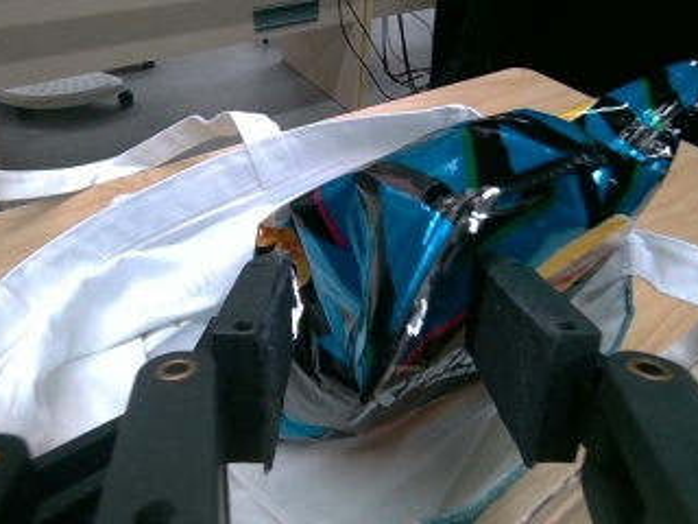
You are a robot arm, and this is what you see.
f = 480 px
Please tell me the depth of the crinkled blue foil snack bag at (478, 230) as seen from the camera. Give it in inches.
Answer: The depth is 3.6 inches.
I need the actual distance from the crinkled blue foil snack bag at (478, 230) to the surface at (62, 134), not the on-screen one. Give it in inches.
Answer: My estimate is 72.6 inches.
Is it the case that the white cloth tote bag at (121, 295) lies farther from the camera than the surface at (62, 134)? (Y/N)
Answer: N.
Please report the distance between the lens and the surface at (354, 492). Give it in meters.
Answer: The surface at (354, 492) sits about 0.221 meters away.
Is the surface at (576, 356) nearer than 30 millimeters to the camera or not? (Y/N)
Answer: N.
